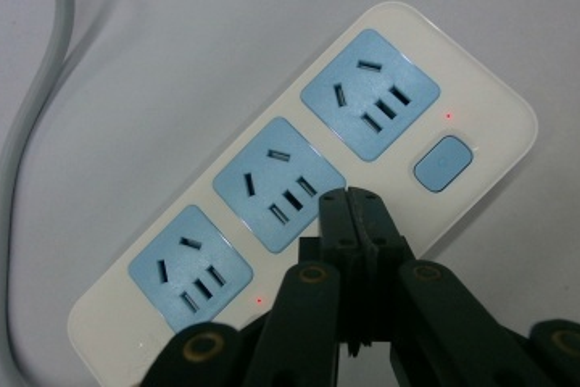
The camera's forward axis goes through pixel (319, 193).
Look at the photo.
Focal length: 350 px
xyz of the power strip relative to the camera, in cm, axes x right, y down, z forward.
-0.6, 0.0, 11.5
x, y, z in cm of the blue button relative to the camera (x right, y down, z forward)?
3.9, -1.0, 11.0
